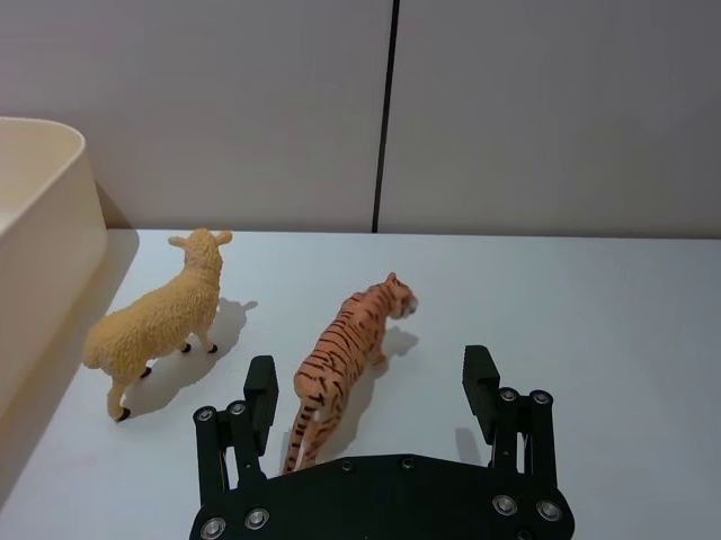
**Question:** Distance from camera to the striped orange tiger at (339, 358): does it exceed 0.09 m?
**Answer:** Yes

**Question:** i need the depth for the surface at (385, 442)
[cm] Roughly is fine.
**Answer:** About 22 cm.

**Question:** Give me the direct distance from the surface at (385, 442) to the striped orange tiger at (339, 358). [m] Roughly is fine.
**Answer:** My estimate is 0.06 m.

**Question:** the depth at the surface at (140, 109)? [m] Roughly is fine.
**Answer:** Depth: 0.29 m.

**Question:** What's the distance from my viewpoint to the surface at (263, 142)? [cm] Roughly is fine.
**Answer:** Roughly 31 cm.

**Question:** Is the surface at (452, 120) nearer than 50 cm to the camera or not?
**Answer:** Yes

